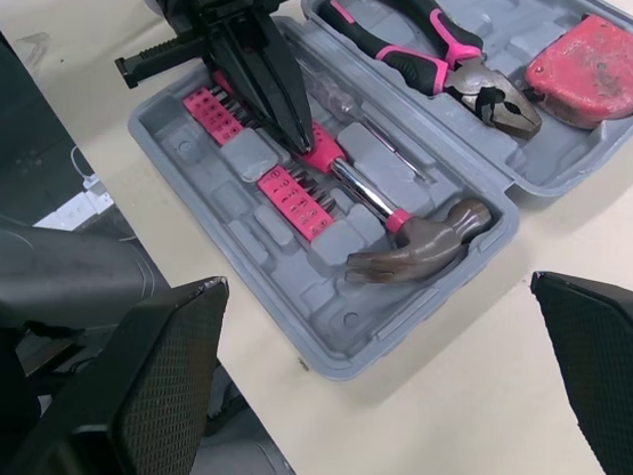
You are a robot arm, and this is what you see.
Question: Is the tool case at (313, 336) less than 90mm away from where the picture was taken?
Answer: no

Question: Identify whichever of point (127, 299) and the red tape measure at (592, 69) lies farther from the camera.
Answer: point (127, 299)

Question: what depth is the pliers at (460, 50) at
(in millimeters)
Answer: 246mm

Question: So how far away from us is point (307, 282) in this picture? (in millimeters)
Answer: 220mm

